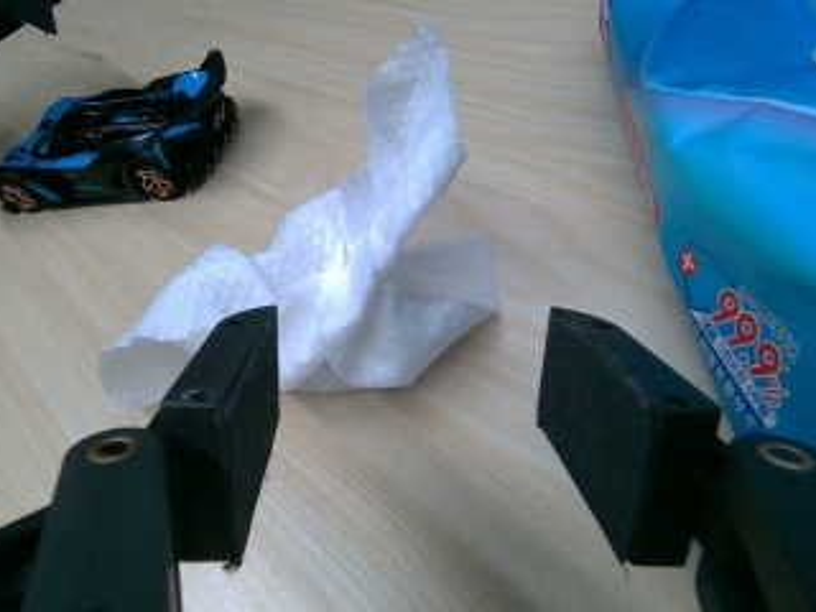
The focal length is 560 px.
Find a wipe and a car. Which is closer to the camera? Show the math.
Wipe: pixel (350, 281), depth ≈ 14.2 cm
Car: pixel (116, 133), depth ≈ 25.4 cm
Depths: 14.2 < 25.4
Closer: wipe
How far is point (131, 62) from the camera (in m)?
0.380
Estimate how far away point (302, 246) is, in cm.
15.8
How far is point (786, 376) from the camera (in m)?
0.104
